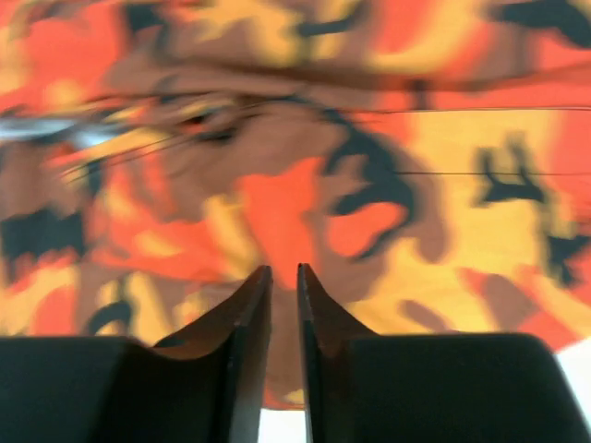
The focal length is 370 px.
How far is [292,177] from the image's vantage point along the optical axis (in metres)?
0.278

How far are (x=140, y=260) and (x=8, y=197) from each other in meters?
0.144

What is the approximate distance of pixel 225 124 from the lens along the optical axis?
27.1 centimetres

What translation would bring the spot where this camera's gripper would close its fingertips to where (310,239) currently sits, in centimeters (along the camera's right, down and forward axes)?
(1.5, -0.8, 13.1)

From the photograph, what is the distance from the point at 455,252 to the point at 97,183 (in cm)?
28.6

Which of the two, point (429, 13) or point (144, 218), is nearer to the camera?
point (429, 13)

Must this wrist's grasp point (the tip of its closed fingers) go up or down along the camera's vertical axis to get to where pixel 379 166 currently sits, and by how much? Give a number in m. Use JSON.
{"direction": "up", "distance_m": 0.062}

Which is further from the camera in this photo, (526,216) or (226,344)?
(526,216)

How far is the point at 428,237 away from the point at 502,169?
0.072m

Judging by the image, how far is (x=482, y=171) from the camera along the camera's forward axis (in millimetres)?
264

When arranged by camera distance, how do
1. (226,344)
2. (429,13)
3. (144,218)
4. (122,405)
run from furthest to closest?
(144,218) → (429,13) → (226,344) → (122,405)

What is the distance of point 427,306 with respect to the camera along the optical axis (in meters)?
0.267

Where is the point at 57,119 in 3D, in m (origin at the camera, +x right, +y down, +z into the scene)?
(-0.188, -0.082, 0.282)

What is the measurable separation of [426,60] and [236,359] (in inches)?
9.60

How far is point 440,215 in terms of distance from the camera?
27.0cm

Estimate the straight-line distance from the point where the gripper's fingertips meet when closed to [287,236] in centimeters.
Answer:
13.1

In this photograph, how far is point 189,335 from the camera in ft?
0.255

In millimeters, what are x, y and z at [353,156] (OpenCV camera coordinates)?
(42, -51, 276)

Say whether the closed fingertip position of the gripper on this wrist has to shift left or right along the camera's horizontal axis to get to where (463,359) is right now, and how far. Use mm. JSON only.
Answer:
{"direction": "right", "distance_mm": 20}

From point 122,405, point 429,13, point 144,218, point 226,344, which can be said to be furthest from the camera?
point 144,218

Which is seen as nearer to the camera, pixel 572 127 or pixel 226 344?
pixel 226 344

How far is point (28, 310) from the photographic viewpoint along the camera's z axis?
0.337 m

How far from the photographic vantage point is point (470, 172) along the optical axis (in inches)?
10.44

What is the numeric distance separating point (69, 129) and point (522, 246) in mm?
356

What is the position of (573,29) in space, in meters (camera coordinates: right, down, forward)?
(0.181, -0.128, 0.237)

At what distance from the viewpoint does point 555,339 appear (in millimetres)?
256

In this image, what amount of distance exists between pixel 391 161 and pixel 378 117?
34 millimetres
